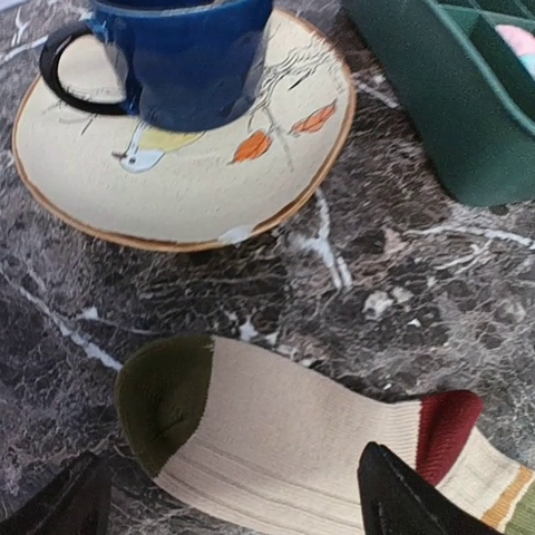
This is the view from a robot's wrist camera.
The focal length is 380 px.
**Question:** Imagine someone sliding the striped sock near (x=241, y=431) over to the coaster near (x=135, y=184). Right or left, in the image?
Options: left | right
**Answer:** left

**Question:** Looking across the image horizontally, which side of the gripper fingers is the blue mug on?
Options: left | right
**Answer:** left

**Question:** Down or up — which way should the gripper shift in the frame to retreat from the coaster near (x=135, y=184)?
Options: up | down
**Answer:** down

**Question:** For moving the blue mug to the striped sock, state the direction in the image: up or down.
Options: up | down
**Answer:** down

